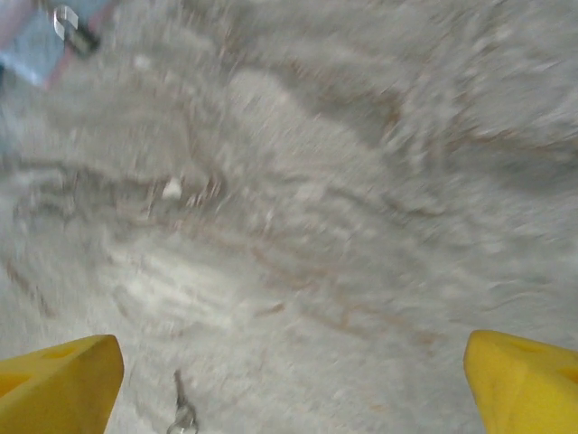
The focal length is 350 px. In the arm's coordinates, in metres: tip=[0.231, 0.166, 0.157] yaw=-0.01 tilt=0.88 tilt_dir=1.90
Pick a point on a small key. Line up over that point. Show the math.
Small key: pixel (181, 411)
Where the gripper would land: (381, 352)
Offset right in the image ≈ -0.145 m
Offset up in the image ≈ -0.037 m
Image right, in the arm's axes = (cos(yaw), sin(yaw)) = (cos(-0.01), sin(-0.01)) = (1.000, -0.010)
Image up, in the arm's axes = (-sin(yaw), cos(yaw)) = (0.010, 1.000)
Move = offset right × image right + offset up × image up = -0.145 × (1.000, -0.010) + (-0.037) × (0.010, 1.000) = (-0.145, -0.036) m
New position = tip + move = (0.231, 0.166) + (-0.145, -0.036) = (0.086, 0.130) m
Distance to move = √((-0.145)² + (-0.036)²) = 0.149 m
Already lined up (within 0.02 m)? 0.149 ≥ 0.02, so no
